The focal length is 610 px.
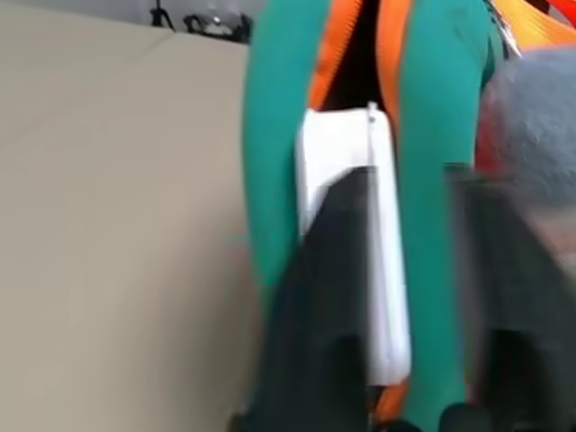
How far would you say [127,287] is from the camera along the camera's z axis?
0.419 metres

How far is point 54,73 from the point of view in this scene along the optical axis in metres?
0.686

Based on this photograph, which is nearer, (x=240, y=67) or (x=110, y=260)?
(x=110, y=260)

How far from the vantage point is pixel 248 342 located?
384mm

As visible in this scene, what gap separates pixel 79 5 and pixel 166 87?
176.1cm

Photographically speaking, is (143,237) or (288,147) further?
(143,237)

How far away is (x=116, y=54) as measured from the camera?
0.751 m

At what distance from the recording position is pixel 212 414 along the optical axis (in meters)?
0.341

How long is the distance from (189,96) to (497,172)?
0.529m

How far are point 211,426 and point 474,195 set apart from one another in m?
0.265

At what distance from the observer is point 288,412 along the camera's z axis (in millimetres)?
70

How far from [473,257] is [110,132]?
0.542m

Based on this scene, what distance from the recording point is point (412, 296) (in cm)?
19.0

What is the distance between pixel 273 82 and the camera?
20.0 cm

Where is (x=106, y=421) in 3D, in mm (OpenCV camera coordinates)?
(-91, 104, 334)

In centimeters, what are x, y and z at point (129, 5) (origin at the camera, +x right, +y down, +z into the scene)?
(-64.7, -86.7, 254.4)

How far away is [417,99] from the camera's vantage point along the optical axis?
183mm

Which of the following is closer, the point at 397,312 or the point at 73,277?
the point at 397,312

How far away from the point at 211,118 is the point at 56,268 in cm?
25.8

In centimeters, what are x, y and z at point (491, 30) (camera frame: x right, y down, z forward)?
(6.9, -6.3, 19.8)

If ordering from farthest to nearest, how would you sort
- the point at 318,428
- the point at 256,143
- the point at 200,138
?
the point at 200,138, the point at 256,143, the point at 318,428

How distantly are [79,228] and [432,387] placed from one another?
0.335m

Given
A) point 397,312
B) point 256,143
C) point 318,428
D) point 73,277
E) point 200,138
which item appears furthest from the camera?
point 200,138
